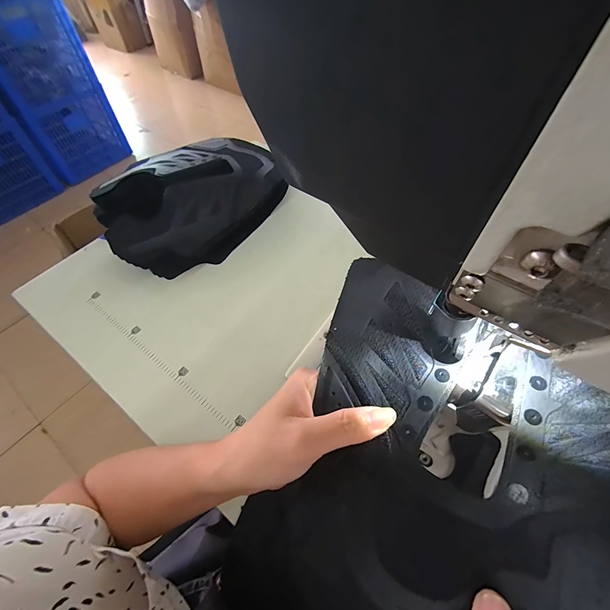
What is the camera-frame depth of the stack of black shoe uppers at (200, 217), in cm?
51.3
